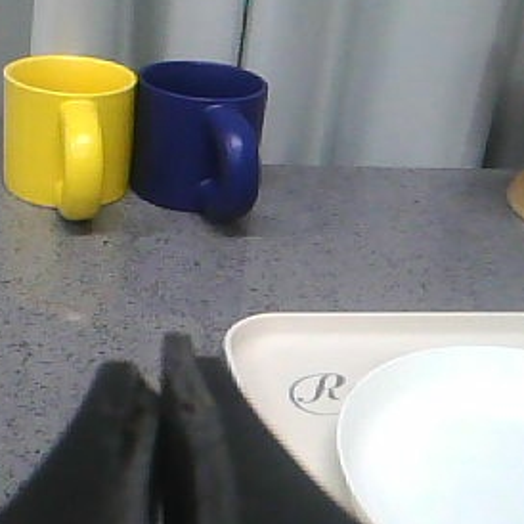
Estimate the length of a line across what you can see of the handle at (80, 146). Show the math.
Physical size ≈ 7.4 cm
Opposite edges: (79, 219), (82, 100)
Size in the image = sqrt((82 - 79)^2 + (219 - 100)^2) = 119 px
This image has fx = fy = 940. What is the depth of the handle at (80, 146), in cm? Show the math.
Distance = focal length * physical size / size in the image = 940 * 7.4 / 119 = 58.5 cm
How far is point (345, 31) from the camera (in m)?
0.688
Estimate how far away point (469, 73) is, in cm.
70.2
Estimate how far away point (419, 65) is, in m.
0.700
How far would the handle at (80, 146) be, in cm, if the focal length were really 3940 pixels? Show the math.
Distance = focal length * physical size / size in the image = 3940 * 7.4 / 119 = 245.0 cm
